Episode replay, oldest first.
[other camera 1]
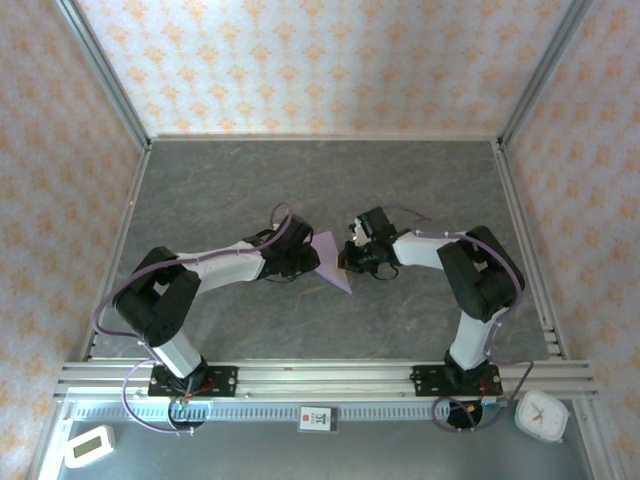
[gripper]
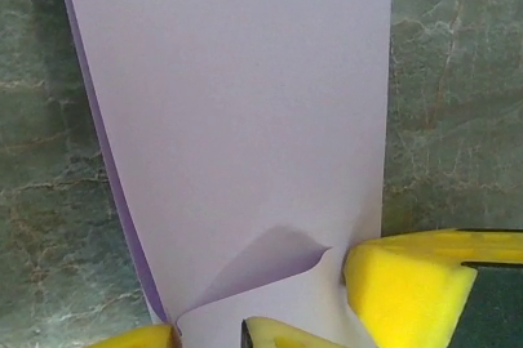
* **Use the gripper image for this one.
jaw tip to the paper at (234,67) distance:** 0.063 meters
